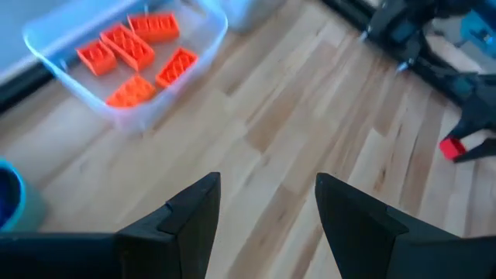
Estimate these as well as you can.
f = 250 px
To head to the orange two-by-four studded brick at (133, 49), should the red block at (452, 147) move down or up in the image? up
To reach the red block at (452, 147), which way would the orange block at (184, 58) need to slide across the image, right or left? right
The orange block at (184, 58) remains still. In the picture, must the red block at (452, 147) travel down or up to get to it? up
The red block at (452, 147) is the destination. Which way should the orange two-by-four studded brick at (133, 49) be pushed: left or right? right
